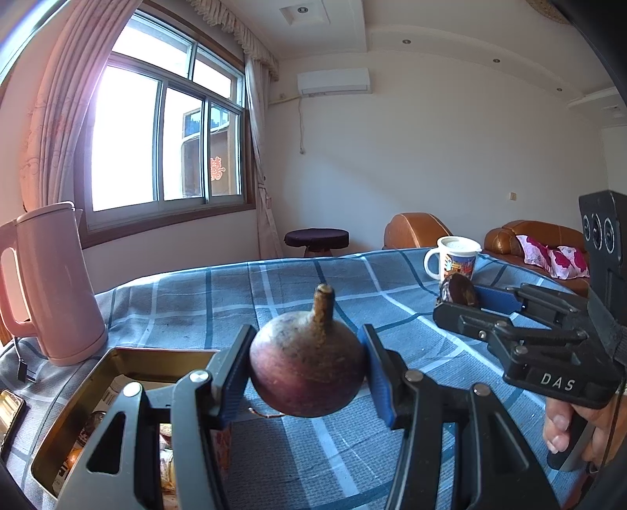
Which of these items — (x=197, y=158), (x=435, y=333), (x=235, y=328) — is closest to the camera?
(x=435, y=333)

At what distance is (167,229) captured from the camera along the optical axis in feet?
4.130

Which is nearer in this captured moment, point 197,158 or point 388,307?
point 388,307

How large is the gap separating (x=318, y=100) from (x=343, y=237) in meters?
1.597

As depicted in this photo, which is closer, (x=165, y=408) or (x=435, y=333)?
(x=165, y=408)

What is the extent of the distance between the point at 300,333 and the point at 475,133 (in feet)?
9.890

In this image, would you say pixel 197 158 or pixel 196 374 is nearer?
pixel 196 374

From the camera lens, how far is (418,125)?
2.017 metres

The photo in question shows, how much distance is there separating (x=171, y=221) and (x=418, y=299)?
4.608 feet

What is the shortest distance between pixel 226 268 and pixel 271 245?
6.848ft

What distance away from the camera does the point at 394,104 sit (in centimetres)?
200.5

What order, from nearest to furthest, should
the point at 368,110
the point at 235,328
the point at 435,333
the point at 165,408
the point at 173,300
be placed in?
the point at 165,408, the point at 435,333, the point at 235,328, the point at 173,300, the point at 368,110

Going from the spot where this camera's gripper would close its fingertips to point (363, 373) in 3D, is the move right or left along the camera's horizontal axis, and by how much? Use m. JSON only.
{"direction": "right", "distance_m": 0.024}

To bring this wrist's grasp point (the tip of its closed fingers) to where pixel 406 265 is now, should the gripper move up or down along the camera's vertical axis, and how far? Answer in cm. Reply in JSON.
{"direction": "up", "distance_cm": 4.0}

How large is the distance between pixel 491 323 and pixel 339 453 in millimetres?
146

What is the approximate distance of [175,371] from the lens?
21.6 centimetres

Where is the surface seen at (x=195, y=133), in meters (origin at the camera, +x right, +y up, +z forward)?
(-0.874, 1.064, 1.525)

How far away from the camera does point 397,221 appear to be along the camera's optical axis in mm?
1617

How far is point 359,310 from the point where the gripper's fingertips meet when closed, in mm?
270

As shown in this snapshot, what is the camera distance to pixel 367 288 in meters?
0.446

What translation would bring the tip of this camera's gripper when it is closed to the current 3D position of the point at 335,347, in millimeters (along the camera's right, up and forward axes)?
(11, 5, -45)

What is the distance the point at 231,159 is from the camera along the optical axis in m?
2.110

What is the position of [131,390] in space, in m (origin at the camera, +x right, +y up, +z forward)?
(-0.062, -0.043, 0.060)

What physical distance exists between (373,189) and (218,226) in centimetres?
158.8

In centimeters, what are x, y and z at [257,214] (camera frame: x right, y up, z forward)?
(-51.5, 56.1, 242.1)

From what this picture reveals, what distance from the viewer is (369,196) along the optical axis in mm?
2383

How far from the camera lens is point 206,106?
1.495 meters
